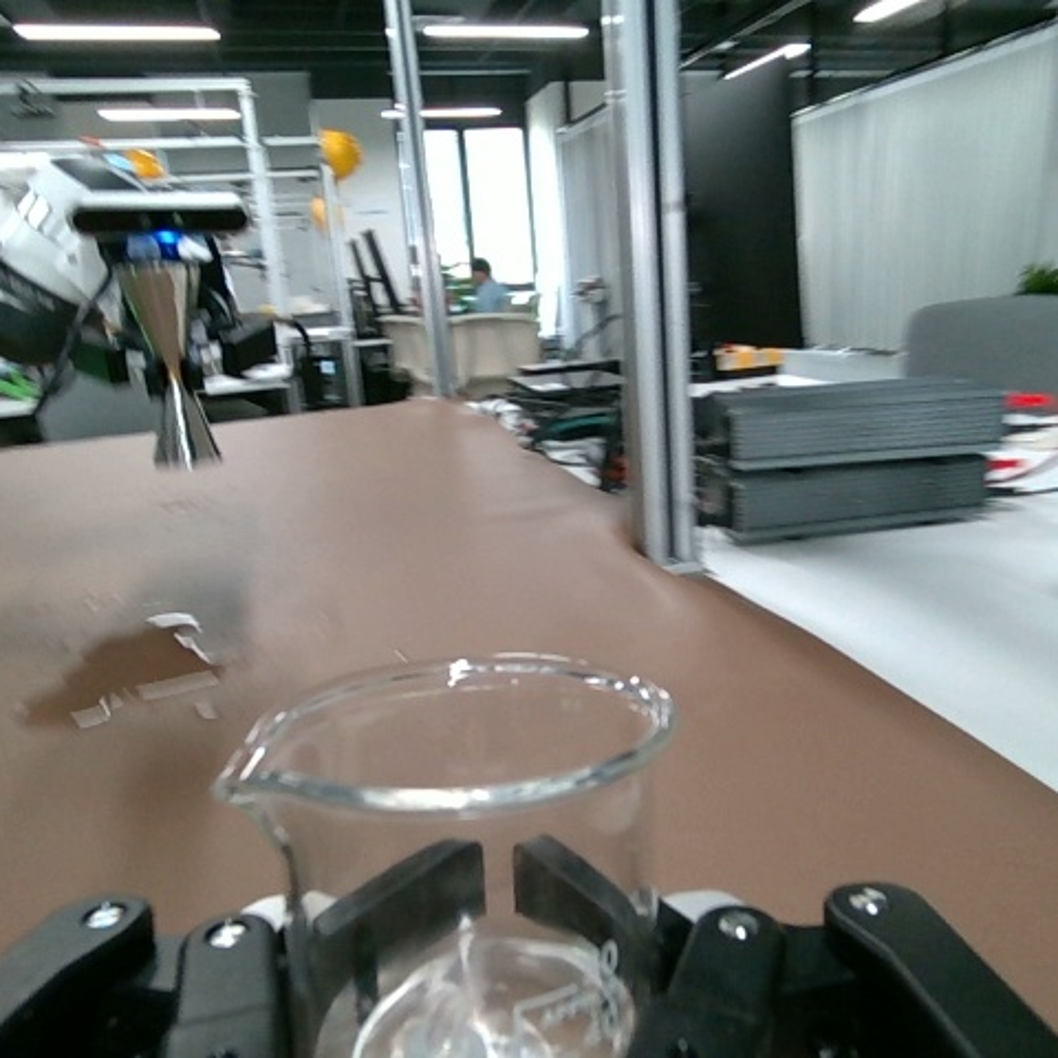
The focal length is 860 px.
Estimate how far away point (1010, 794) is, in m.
0.37
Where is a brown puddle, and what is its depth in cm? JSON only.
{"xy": [144, 666], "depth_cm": 57.8}
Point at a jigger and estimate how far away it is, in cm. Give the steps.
Location: (157, 287)
Edges: (155, 261), (179, 465)
Apparent span = √((179 − 155)² + (465 − 261)²) = 205 px
Physical span ≈ 13.0 cm
Distance = focal length × physical span / apparent span = 860 × 13.0 / 205 = 54.5 cm
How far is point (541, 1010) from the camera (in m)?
0.10
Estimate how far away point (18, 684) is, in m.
0.57
